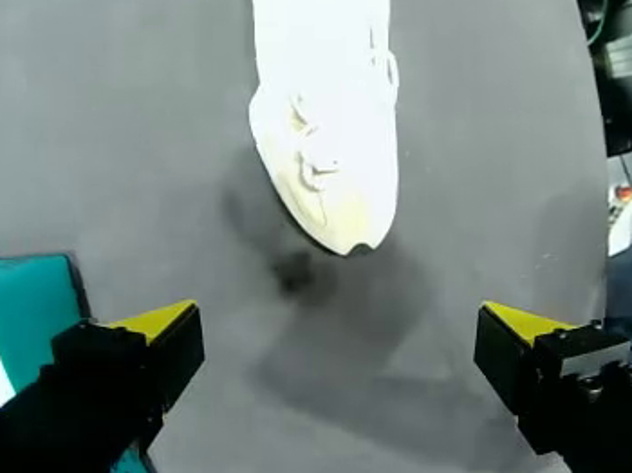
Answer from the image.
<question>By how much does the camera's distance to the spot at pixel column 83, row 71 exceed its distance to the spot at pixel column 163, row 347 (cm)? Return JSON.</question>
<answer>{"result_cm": 19.4}</answer>
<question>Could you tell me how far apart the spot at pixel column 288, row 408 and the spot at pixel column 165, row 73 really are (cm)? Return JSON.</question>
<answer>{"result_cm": 34.2}</answer>
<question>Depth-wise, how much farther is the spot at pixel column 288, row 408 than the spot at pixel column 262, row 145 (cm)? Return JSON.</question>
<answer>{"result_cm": 7.5}</answer>
